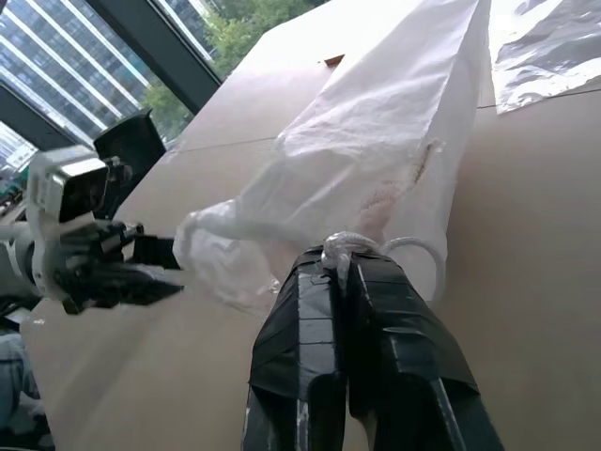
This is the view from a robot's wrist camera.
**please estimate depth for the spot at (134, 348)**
0.342 metres.

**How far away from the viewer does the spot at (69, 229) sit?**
0.266 metres.

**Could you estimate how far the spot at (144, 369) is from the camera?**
0.311 metres.

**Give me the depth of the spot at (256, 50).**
0.811 metres.

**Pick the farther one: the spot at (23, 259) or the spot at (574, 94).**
The spot at (23, 259).

